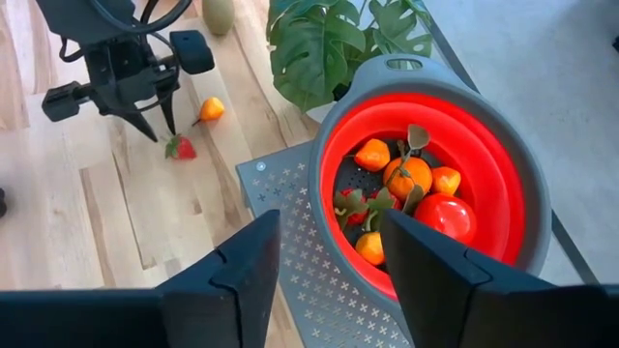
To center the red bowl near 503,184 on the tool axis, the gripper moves 0.166 meters right and 0.054 meters down.
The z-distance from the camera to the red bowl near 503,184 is 0.284 meters.
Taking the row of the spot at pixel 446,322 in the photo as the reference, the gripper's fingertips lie above it.
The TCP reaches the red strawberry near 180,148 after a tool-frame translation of 0.188 meters left, 0.066 meters down and 0.323 meters forward.
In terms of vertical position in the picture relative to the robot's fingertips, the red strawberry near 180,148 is further up.
